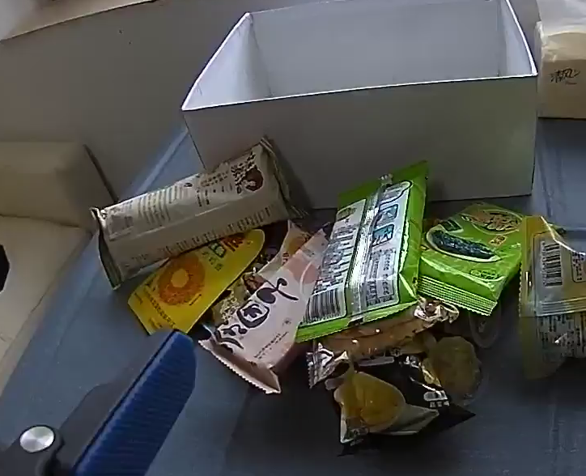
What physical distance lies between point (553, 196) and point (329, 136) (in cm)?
20.1

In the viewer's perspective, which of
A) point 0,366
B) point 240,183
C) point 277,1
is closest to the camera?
point 240,183

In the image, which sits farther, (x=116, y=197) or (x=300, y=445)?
(x=116, y=197)

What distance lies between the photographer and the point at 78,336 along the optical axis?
425 mm

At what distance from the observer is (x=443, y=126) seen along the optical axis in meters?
0.36

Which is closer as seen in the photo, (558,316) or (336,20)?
(558,316)

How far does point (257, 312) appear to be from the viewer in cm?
33.6

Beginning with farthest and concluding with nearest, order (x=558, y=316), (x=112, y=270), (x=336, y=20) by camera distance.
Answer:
(x=336, y=20), (x=112, y=270), (x=558, y=316)

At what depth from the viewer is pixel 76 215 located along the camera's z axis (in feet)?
3.27

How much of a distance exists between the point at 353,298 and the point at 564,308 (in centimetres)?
12.8

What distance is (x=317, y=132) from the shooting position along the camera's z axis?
0.39 meters

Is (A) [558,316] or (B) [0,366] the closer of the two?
(A) [558,316]

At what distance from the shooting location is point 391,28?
1.672 ft

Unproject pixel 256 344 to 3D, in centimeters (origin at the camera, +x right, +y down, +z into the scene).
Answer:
(-2.5, 6.7, 31.2)

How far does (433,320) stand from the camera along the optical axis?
27.0cm

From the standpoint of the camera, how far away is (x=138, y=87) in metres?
0.81

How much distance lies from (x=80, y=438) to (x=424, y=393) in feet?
0.75

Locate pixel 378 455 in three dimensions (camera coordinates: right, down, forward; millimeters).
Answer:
(48, 137, 289)

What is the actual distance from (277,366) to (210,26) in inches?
21.43

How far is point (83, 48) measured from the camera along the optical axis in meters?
0.78

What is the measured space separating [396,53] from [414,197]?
265 mm

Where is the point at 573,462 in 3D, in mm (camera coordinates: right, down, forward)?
(160, 142, 244)

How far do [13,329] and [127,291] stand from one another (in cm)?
58.2
